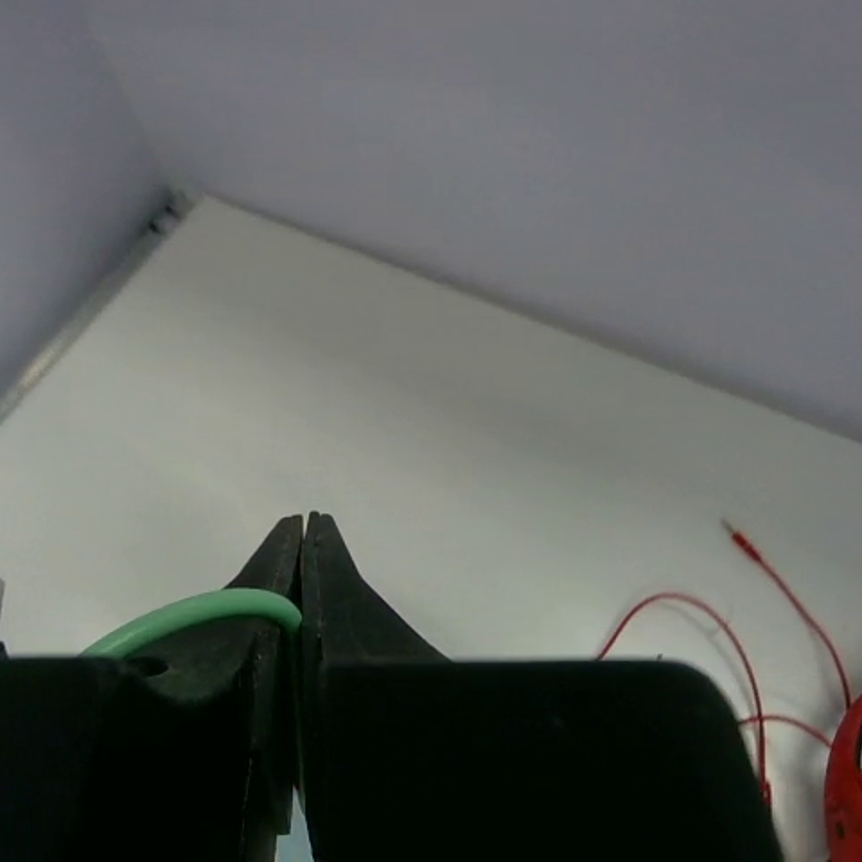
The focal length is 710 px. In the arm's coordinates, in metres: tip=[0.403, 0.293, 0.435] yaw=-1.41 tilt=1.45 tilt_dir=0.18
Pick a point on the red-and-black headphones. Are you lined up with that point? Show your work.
Red-and-black headphones: at (861, 803)
Where the gripper would land if lowered vertically: (437, 781)
Offset right in the picture ≈ 0.234 m
Offset up in the picture ≈ -0.026 m
Picture right, in the arm's axes = (cos(yaw), sin(yaw)) = (cos(-1.41), sin(-1.41)) = (0.160, -0.987)
Picture up, in the arm's axes = (-sin(yaw), cos(yaw)) = (0.987, 0.160)
Move = offset right · picture right + offset up · picture up = 0.234 · (0.160, -0.987) + (-0.026) · (0.987, 0.160) = (0.012, -0.235) m
Target = tip + move = (0.403, 0.293) + (0.012, -0.235) = (0.415, 0.058) m
Distance to move = √(0.012² + (-0.235)²) = 0.235 m
Lined up (within 0.02 m)? 0.235 ≥ 0.02, so no
